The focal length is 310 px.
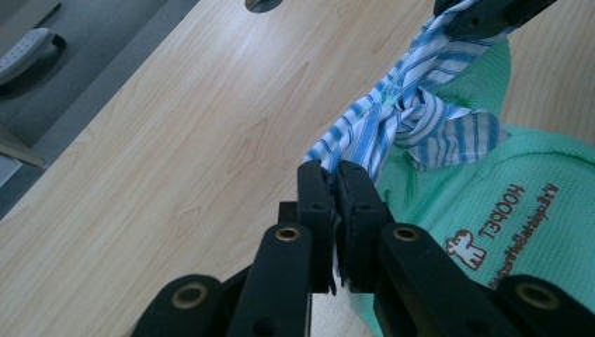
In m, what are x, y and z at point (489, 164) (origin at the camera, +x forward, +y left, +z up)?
(0.214, -0.135, 0.003)

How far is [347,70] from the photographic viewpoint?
284mm

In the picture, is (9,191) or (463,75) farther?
(9,191)

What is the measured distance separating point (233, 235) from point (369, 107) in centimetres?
17.5

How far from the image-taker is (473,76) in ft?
0.439

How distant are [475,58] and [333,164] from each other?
8.4 centimetres

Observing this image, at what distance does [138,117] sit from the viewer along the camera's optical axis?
0.324m

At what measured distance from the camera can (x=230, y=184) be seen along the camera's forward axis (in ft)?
0.871

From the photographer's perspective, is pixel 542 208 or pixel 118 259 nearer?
pixel 542 208

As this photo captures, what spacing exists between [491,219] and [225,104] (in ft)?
0.807

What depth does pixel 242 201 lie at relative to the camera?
0.841ft

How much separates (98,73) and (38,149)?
37.1 cm

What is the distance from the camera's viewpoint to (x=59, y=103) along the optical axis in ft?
4.022

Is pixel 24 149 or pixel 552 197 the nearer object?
pixel 552 197

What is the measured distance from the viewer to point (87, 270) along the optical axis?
10.43 inches

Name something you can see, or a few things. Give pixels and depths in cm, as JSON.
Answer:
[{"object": "green pouch", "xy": [518, 183], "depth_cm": 20.7}]

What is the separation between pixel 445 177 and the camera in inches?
8.07

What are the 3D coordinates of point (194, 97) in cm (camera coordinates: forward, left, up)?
(31.6, 10.8, 7.4)
